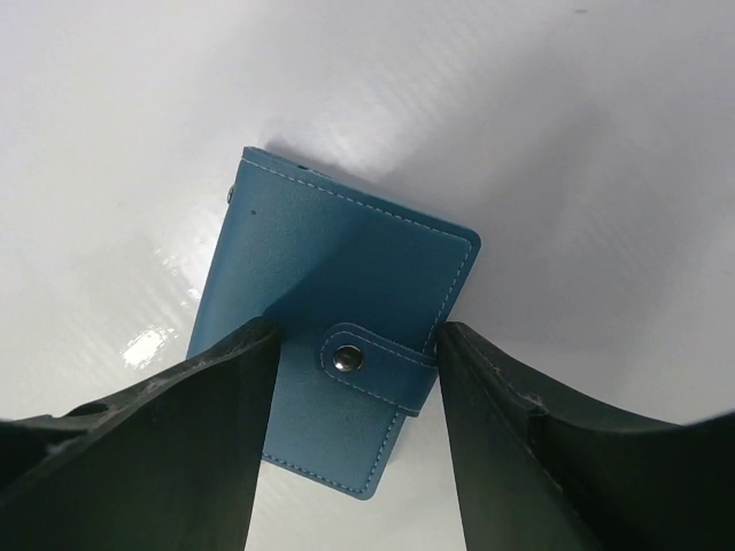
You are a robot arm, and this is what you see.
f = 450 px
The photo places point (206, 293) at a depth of 14.8 centimetres.
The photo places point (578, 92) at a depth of 15.3 centimetres.
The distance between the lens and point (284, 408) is 15.2 centimetres.
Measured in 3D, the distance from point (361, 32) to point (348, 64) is 1.1 centimetres.
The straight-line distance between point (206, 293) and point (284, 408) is 4.6 centimetres.
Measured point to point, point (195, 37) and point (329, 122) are 5.6 centimetres apart.
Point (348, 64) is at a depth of 15.8 centimetres.
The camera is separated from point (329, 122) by 16.4 centimetres.
